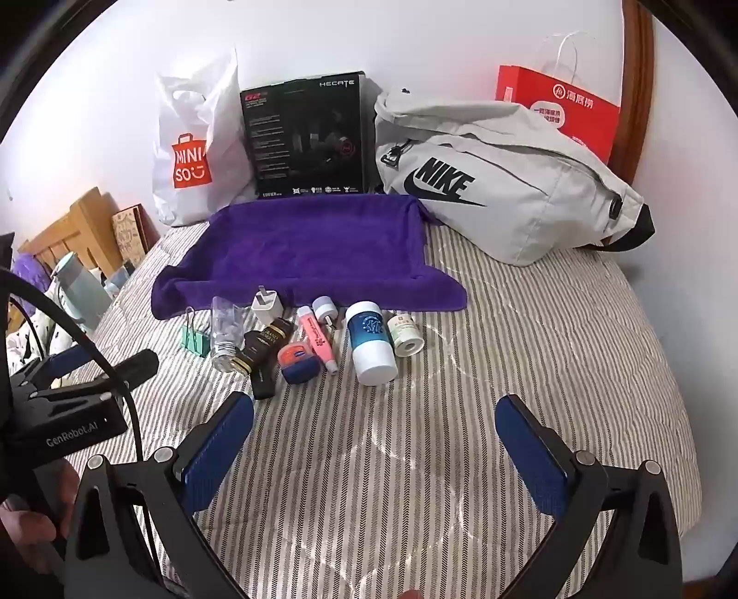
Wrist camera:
**Question:** what depth is the spot at pixel 438,243 at
Give it in inches. Round it. Reply in plain English.
**Answer:** The estimated depth of the spot at pixel 438,243 from the camera is 15 in.

**Question:** From where this photo was taken, how far away is the spot at pixel 318,512, in inches? Round it. Reply in plain English.
**Answer:** The distance from the camera to the spot at pixel 318,512 is 7 in.

**Question:** what's the real distance the spot at pixel 314,215 to the spot at pixel 318,512
Give it in inches. Round it. Reply in plain English.
**Answer:** The spot at pixel 318,512 lies at a distance from the spot at pixel 314,215 of about 16 in.

**Question:** Could you check if the spot at pixel 314,215 is closer to the camera than 30 in? Reply YES or NO.
**Answer:** YES

**Question:** Out of the spot at pixel 522,285 and the spot at pixel 287,128, which one is the farther away? Reply in plain English.
**Answer:** Of the spot at pixel 522,285 and the spot at pixel 287,128, the one with the larger depth is the spot at pixel 287,128.

**Question:** How far does the spot at pixel 408,269 lie from the point of view of this shot, in inches? Round it. Reply in plain English.
**Answer:** The depth of the spot at pixel 408,269 is 14 in.

**Question:** What depth does the camera see the spot at pixel 483,142 at, in inches? Round it. Reply in plain English.
**Answer:** The distance from the camera to the spot at pixel 483,142 comes out to 12 in.

**Question:** I want to know how far the spot at pixel 522,285 is from the spot at pixel 483,142. Give it in inches. Round it. Reply in plain English.
**Answer:** The spot at pixel 483,142 lies at a distance from the spot at pixel 522,285 of about 8 in.

